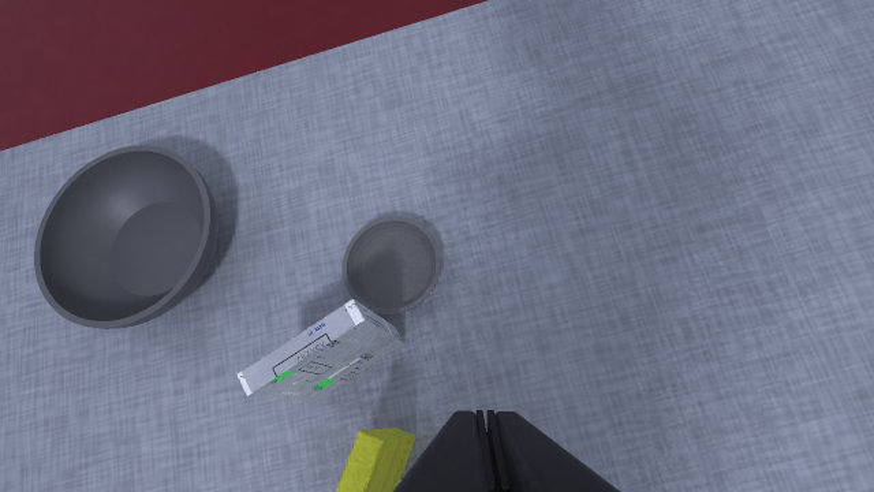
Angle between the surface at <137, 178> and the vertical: 39°
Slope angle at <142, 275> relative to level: 0°
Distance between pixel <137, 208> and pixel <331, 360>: 8.0 inches
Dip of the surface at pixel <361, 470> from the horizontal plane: 1°
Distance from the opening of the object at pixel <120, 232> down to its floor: 1.3 inches
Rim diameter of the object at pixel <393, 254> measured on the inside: 2.2 inches
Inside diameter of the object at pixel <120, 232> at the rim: 4.3 inches
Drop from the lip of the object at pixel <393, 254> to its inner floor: 0.4 inches
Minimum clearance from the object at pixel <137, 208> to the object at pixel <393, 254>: 3.1 inches
